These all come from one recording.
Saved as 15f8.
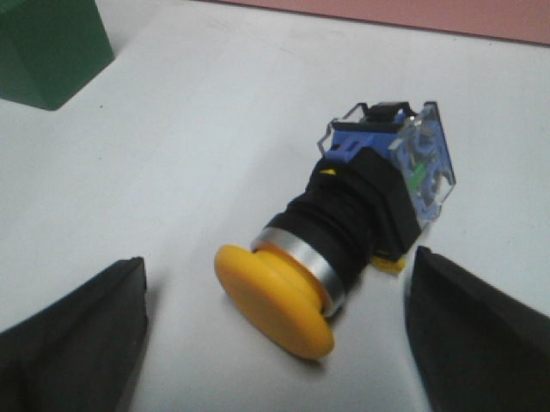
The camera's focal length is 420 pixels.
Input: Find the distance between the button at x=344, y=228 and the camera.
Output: approx. 11.1 cm
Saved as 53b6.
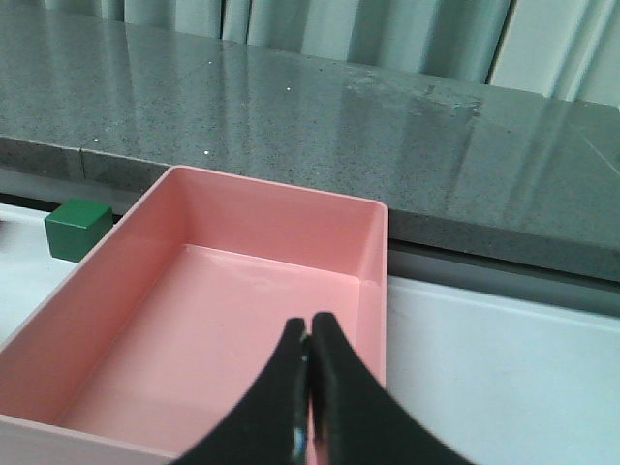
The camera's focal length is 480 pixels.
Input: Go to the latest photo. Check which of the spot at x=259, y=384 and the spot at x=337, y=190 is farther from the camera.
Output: the spot at x=337, y=190
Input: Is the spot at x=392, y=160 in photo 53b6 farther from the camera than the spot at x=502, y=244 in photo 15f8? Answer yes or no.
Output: yes
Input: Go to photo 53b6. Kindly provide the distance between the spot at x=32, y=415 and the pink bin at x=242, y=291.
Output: approx. 22.3 cm
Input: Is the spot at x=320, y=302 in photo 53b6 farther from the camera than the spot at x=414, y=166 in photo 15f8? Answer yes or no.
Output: yes
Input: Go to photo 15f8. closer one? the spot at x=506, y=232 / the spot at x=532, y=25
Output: the spot at x=506, y=232
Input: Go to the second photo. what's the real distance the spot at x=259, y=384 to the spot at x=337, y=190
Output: approx. 46.5 cm
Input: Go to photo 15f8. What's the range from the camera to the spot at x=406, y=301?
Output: approx. 13.4 cm
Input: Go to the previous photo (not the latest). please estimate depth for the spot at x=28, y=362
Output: approx. 6.4 cm
